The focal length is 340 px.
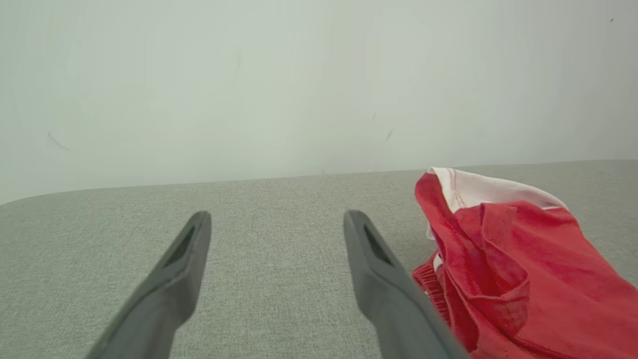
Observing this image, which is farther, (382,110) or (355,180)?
(382,110)

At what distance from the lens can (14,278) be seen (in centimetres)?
23.5

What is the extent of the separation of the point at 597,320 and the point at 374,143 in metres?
0.43

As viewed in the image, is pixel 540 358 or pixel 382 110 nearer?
pixel 540 358

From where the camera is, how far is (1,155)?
1.487ft

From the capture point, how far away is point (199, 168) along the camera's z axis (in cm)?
53.6

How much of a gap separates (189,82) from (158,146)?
0.377 ft

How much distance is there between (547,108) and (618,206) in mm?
305

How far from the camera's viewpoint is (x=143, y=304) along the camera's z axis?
6.6cm

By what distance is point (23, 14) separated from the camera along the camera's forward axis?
39.8cm

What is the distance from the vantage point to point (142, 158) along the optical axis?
508 millimetres

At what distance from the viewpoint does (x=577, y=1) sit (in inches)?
22.40

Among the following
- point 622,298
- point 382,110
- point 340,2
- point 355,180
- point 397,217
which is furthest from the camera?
point 382,110

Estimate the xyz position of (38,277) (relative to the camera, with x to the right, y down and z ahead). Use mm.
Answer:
(-228, 80, 238)

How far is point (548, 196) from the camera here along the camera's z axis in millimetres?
270

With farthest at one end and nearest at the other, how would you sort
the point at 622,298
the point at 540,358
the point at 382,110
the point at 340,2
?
the point at 382,110
the point at 340,2
the point at 622,298
the point at 540,358

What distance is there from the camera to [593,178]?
46.2 cm

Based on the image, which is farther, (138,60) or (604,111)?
(604,111)

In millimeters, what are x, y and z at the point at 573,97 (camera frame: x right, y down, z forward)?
(442, -143, 639)

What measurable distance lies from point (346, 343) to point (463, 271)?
82 mm

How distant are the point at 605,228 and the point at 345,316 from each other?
0.28 m

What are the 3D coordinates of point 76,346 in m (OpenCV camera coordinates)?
(-0.154, 0.107, 0.188)

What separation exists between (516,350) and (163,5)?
0.52m
